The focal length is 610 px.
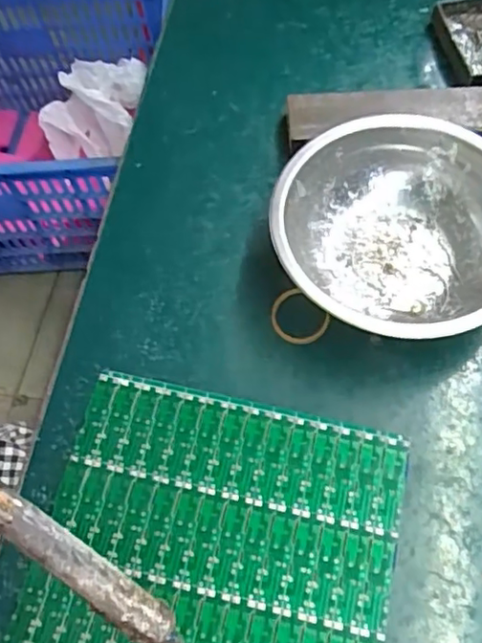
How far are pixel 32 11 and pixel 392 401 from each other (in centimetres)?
102.5

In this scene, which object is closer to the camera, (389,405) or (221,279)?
(389,405)

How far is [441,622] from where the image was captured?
0.257 m

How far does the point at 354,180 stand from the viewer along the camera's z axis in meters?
0.339

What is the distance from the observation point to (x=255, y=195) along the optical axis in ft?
1.154

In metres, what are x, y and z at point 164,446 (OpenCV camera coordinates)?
(-0.035, 0.058, 0.283)

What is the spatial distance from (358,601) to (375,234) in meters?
0.187

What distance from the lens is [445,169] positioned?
0.329m

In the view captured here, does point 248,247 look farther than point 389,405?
Yes

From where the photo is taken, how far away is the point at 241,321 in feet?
1.054

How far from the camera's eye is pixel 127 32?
1.074m

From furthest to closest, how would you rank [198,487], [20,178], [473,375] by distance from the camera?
[20,178] > [473,375] > [198,487]

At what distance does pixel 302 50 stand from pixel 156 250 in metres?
0.175

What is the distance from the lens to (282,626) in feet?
0.814

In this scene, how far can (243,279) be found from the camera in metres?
0.332

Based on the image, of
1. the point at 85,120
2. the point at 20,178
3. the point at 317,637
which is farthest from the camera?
the point at 85,120

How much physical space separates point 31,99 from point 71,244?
36.5 centimetres

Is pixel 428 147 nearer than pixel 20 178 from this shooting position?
Yes

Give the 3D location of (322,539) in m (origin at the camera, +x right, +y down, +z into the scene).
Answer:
(0.035, 0.094, 0.262)

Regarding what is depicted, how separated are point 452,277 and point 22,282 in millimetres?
940

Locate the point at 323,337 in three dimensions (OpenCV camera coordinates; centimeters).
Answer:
(4.3, 0.8, 31.4)

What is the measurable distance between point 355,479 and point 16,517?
0.144 metres

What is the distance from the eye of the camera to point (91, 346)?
12.51 inches
